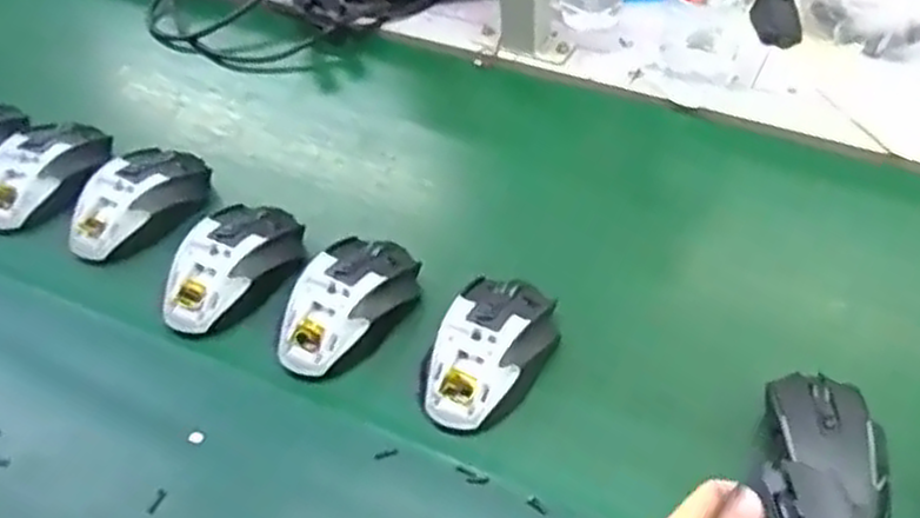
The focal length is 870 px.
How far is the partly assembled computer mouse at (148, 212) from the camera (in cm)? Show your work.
Endpoints: (70, 250), (198, 156)
True size ≈ 12.4 cm
Size in the image = sqrt((198 - 70)^2 + (250 - 156)^2) = 159 px
Depth = focal length * true size / size in the image = 870 * 12.4 / 159 = 67.8 cm
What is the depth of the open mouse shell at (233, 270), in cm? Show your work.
Endpoints: (165, 324), (286, 211)
True size ≈ 12.0 cm
Size in the image = sqrt((286 - 165)^2 + (324 - 211)^2) = 166 px
Depth = focal length * true size / size in the image = 870 * 12.0 / 166 = 62.9 cm
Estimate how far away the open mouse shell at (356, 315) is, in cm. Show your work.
Endpoints: (396, 244), (284, 369)
True size ≈ 11.6 cm
Size in the image = sqrt((396 - 284)^2 + (369 - 244)^2) = 168 px
Depth = focal length * true size / size in the image = 870 * 11.6 / 168 = 60.1 cm
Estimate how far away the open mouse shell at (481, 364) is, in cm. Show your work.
Endpoints: (532, 284), (436, 425)
True size ≈ 11.1 cm
Size in the image = sqrt((532 - 436)^2 + (425 - 284)^2) = 171 px
Depth = focal length * true size / size in the image = 870 * 11.1 / 171 = 56.5 cm
